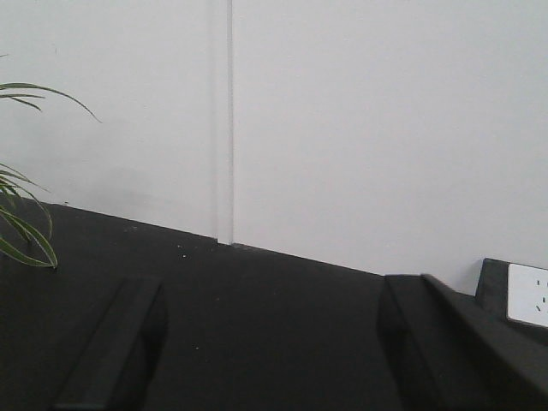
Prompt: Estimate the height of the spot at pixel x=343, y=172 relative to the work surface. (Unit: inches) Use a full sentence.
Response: Relative to the work surface, the height of the spot at pixel x=343, y=172 is 6.6 inches.

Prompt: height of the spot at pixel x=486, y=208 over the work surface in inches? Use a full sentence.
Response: Measured up from the work surface, the spot at pixel x=486, y=208 is at 5.6 inches.

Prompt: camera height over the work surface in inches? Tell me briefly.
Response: The lens's height over the work surface is 14.4 inches.

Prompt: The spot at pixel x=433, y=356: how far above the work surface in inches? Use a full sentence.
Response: Measured up from the work surface, the spot at pixel x=433, y=356 is at 12.1 inches.

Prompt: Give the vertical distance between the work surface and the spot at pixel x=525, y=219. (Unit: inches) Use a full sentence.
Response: Measured up from the work surface, the spot at pixel x=525, y=219 is at 5.3 inches.

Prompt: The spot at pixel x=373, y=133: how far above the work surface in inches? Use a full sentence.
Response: The spot at pixel x=373, y=133 is 9.2 inches above the work surface.

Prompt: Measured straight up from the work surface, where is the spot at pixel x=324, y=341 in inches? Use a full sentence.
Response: The spot at pixel x=324, y=341 is 0.0 inches above the work surface.

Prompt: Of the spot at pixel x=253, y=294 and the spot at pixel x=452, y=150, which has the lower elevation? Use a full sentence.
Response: Of the spot at pixel x=253, y=294 and the spot at pixel x=452, y=150, the spot at pixel x=253, y=294 is lower.

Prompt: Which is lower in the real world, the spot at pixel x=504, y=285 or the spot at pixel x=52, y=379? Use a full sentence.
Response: Of the spot at pixel x=504, y=285 and the spot at pixel x=52, y=379, the spot at pixel x=504, y=285 is lower.

